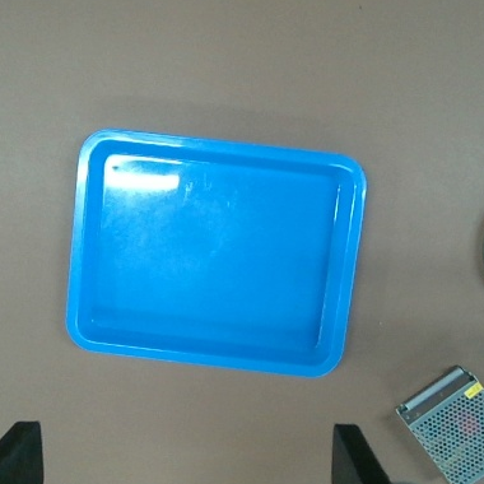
am I lined up on the blue tray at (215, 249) to within 2 centimeters
1. Yes 2. No
2.

